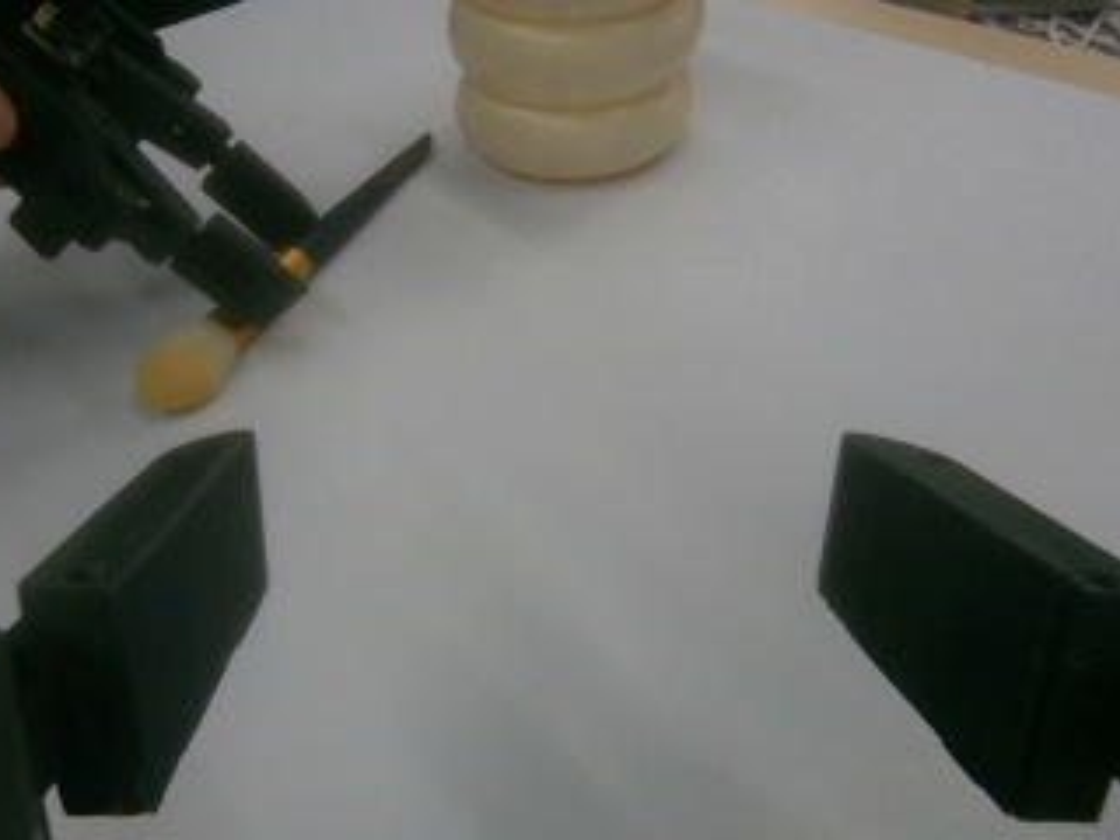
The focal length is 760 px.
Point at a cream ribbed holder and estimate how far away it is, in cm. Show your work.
Pixel: (572, 92)
Edge pixels: (460, 89), (687, 89)
Span in pixels = 687 − 460 = 227 px
Real span ≈ 9.2 cm
Distance from the camera = focal length × real span / span in pixels = 760 × 9.2 / 227 = 30.8 cm
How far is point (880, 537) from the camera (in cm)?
8.9
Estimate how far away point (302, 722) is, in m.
0.176
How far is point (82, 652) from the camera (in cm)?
6.5
